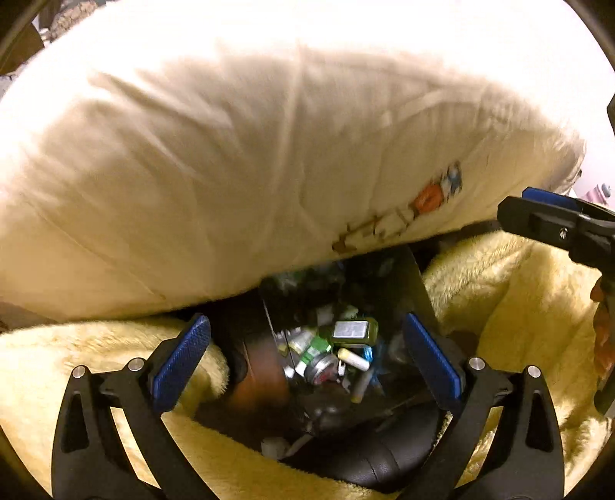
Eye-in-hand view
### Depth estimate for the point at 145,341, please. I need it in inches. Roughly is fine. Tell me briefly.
The point at 145,341 sits 7 inches from the camera.

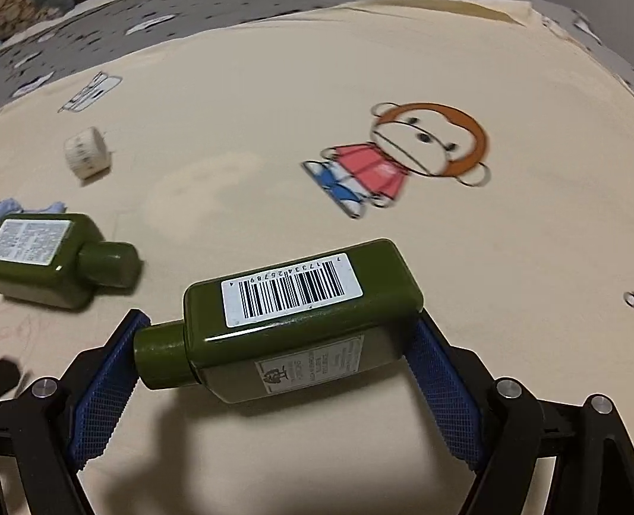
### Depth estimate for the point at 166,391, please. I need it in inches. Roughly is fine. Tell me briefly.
The point at 166,391 sits 5 inches from the camera.

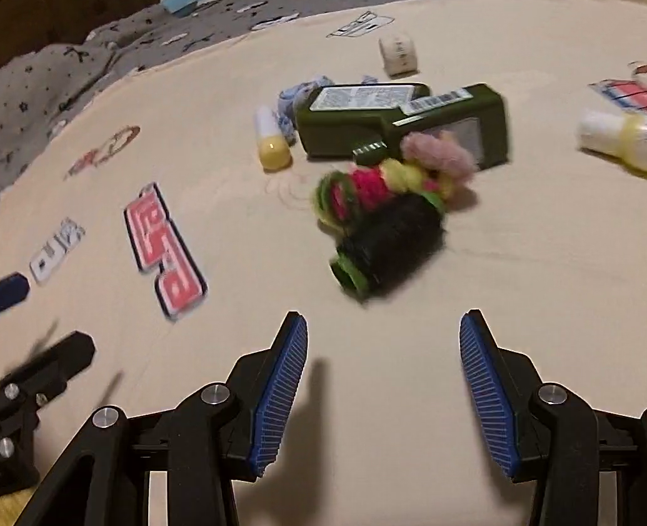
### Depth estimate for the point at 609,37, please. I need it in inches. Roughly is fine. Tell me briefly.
The point at 609,37 sits 10 inches from the camera.

